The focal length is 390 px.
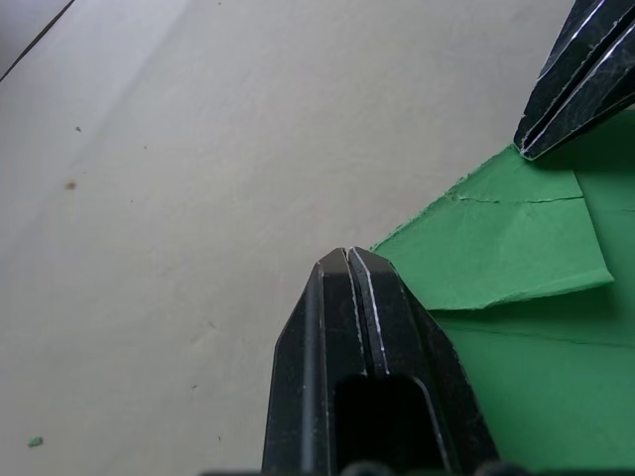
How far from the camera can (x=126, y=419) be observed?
0.090m

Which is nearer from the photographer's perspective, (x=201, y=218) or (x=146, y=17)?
(x=201, y=218)

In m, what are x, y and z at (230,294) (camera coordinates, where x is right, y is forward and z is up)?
(-0.023, 0.103, -0.015)

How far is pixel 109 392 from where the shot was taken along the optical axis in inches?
3.69

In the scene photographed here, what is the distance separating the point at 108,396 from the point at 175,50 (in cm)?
12.5

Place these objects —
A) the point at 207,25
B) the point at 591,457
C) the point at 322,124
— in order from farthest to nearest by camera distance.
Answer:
the point at 207,25
the point at 322,124
the point at 591,457

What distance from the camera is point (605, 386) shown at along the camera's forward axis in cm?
8.4

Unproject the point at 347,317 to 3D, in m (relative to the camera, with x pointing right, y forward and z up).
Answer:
(0.005, 0.066, -0.014)

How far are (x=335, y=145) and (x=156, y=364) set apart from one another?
7.9 cm

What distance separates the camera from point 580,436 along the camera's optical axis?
8.1 centimetres

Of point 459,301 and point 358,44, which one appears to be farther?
point 358,44

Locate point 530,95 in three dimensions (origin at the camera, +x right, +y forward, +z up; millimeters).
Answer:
(67, 123, 45)

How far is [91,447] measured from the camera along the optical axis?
0.289ft

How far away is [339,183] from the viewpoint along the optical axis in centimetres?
11.5

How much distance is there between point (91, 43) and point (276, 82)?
0.086 metres

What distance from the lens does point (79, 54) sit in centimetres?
15.7

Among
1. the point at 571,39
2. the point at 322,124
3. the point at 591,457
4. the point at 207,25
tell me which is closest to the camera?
the point at 591,457

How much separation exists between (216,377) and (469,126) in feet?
0.336

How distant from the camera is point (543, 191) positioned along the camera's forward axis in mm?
106

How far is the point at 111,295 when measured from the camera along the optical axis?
10.5cm

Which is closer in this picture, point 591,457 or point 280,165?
point 591,457

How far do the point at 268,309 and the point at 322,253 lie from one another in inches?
0.81

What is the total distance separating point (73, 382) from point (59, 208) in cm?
5.6
